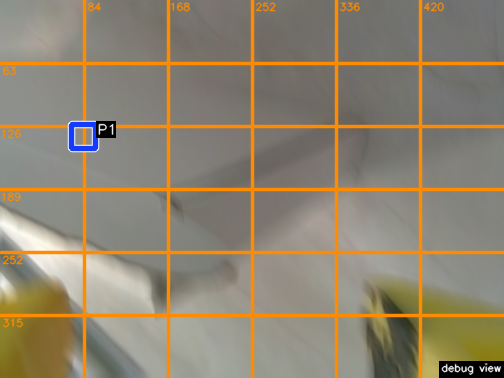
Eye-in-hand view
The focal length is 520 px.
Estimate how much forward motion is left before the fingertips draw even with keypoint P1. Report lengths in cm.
7.4 centimeters
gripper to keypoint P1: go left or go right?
Left
